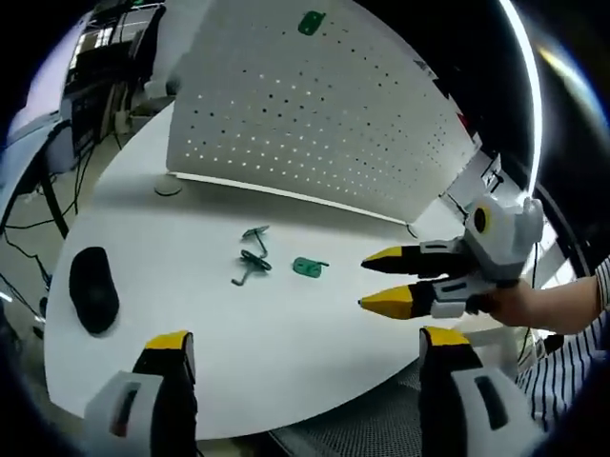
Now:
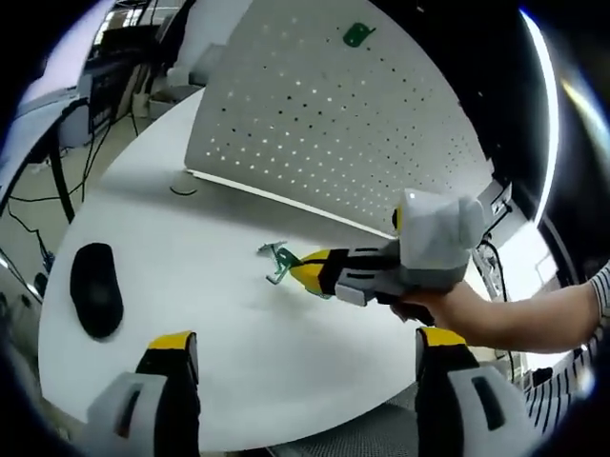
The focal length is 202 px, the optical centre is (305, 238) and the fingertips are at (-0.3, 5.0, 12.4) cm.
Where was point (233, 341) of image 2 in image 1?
[227, 330]
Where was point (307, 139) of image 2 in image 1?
[284, 130]
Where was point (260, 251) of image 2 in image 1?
[244, 238]
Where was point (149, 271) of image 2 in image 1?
[142, 270]
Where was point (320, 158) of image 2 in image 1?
[299, 146]
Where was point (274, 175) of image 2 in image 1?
[253, 166]
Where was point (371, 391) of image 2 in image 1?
[371, 370]
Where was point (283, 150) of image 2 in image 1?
[257, 142]
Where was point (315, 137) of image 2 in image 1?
[293, 127]
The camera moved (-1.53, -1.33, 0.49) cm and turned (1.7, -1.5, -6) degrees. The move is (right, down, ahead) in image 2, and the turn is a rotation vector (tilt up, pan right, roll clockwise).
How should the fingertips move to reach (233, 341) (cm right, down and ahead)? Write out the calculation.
Match in image 1: (227, 330)
Lens distortion: too large to triangulate
Estimated depth ≈ 18.5 cm
Right of the camera ≈ -7.6 cm
Down from the camera ≈ 11.0 cm
Offset = (right, down, depth) - fingertips = (-7.6, 11.0, 18.5) - (-0.3, 5.0, 12.4) = (-7.3, 6.0, 6.1) cm
Is that point where the fingertips would close? no
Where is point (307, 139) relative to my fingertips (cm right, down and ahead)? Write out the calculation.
Match in image 1: (284, 130)
Lens distortion: too large to triangulate
Estimated depth ≈ 28.8 cm
Right of the camera ≈ 0.3 cm
Down from the camera ≈ -15.4 cm
Offset = (right, down, depth) - fingertips = (0.3, -15.4, 28.8) - (-0.3, 5.0, 12.4) = (0.6, -20.4, 16.4) cm
Is that point where the fingertips would close? no
